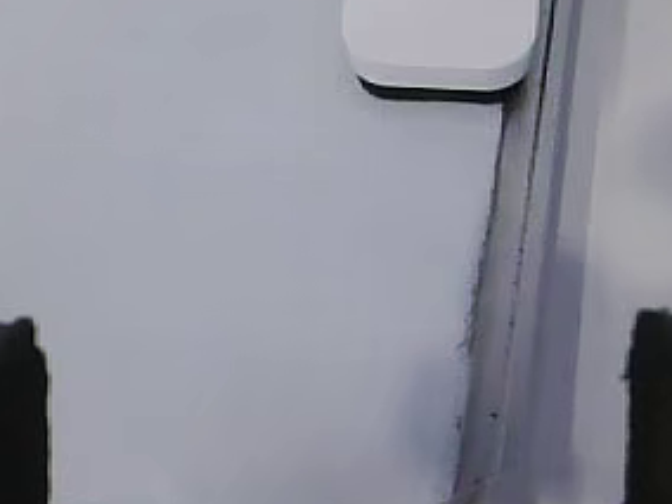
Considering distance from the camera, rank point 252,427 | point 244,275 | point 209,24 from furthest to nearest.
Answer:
point 209,24
point 244,275
point 252,427

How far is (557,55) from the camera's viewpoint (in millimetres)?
385

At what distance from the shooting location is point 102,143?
0.38m

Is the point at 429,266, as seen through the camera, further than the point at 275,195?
No

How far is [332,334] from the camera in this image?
30.1 centimetres

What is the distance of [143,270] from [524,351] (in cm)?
11.5

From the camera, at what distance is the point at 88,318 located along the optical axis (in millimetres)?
345

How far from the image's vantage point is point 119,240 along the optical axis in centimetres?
35.8

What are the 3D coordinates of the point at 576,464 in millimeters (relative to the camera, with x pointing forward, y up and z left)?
(320, -57, -65)

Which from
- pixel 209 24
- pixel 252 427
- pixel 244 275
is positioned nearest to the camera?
pixel 252 427

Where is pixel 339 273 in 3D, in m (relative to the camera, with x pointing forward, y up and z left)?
(0.310, -0.006, -0.001)

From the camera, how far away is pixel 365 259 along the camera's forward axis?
1.024ft

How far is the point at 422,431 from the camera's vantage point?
0.29m

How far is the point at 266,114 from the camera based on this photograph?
378 mm

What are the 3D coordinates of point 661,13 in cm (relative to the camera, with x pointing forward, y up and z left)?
(39.7, 8.3, -11.3)

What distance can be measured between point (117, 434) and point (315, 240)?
76 mm

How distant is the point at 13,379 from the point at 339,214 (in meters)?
0.21

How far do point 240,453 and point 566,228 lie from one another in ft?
0.42

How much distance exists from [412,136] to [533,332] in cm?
6.6

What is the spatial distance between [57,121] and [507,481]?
18.7 cm

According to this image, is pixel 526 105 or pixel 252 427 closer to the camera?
pixel 252 427

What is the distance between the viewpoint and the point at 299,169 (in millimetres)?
332

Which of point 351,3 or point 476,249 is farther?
point 351,3
